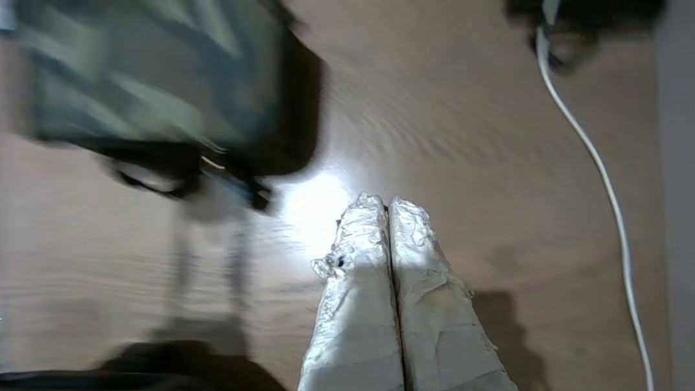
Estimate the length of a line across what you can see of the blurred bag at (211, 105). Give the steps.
Real span ≈ 36.6 cm
Endpoints: (29, 105), (319, 105)
Span in the image = 319 - 29 = 290 px
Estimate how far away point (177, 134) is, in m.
0.478
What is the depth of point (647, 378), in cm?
59.2
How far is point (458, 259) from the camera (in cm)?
61.5
